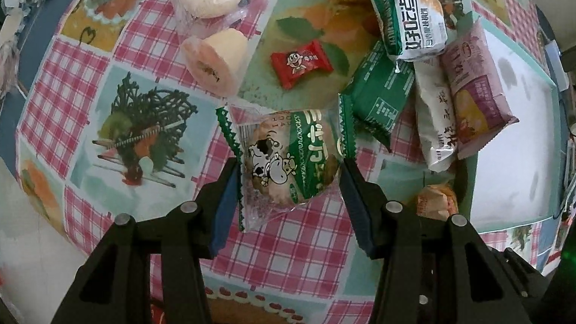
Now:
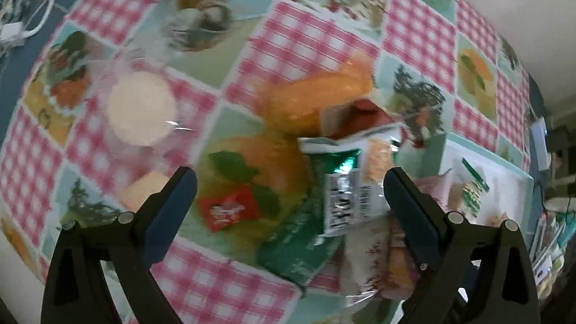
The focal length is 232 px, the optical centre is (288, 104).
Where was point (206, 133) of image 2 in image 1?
[271, 6]
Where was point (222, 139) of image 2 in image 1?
[286, 9]
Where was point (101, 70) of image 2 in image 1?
out of view
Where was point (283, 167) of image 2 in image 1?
[345, 29]
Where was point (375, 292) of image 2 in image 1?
[453, 149]
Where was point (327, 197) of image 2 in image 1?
[398, 13]
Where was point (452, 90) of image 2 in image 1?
out of view
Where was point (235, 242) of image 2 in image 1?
[310, 101]
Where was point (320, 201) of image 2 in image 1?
[392, 21]
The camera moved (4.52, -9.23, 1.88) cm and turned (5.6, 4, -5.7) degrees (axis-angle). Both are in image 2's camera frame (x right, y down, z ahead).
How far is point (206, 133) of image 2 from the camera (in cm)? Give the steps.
Match in image 1: (271, 6)
Lens distortion: too large to triangulate
Depth: about 17.6 cm
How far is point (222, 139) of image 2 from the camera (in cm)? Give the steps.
Match in image 1: (286, 9)
Lens distortion: too large to triangulate
Depth: about 17.8 cm
